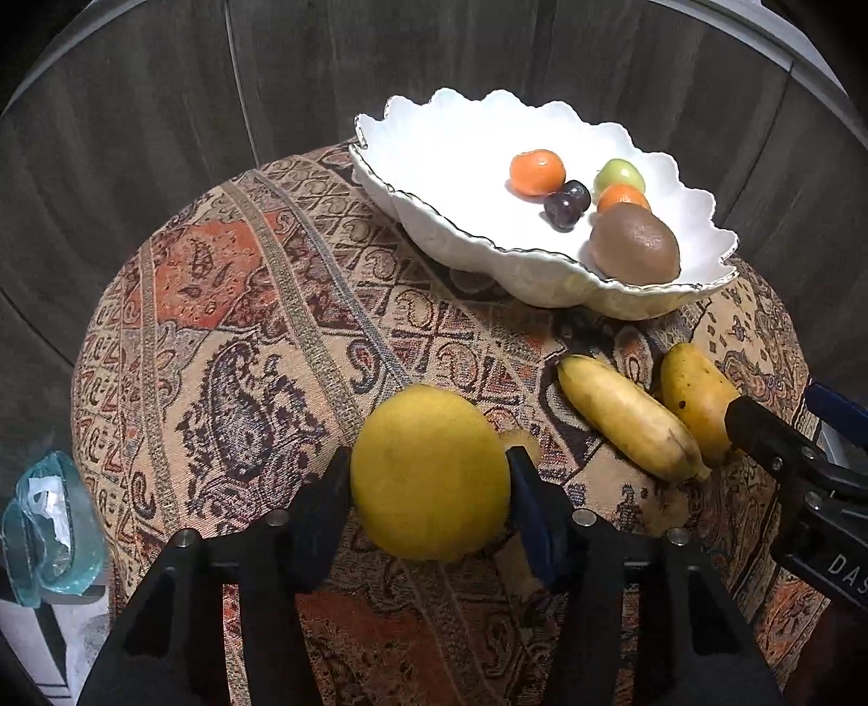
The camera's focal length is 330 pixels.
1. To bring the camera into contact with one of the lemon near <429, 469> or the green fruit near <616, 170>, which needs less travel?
the lemon
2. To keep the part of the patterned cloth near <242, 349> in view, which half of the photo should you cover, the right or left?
right
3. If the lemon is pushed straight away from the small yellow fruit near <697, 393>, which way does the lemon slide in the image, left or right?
left
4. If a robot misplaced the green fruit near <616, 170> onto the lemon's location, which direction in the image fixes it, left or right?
right
